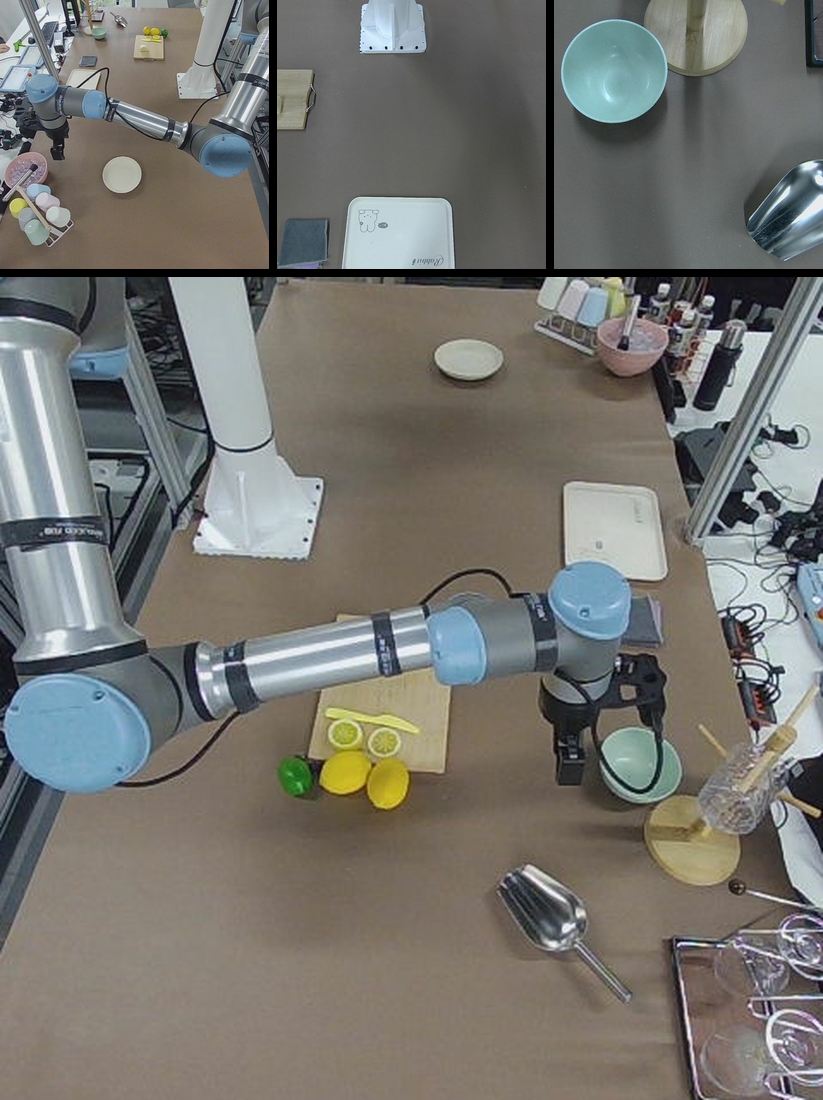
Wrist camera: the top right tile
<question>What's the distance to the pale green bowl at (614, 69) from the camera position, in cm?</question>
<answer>39.3 cm</answer>
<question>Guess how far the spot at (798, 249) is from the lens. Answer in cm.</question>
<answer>37.5 cm</answer>
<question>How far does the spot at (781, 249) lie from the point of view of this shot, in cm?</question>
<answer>37.7 cm</answer>
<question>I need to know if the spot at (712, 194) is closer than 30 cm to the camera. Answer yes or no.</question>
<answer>no</answer>
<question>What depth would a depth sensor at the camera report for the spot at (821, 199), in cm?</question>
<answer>37.6 cm</answer>
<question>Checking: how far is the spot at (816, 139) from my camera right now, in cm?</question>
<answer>40.6 cm</answer>
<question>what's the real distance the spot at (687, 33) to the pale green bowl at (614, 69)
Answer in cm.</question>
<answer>11.8 cm</answer>
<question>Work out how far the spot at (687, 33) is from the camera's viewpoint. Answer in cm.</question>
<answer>40.0 cm</answer>
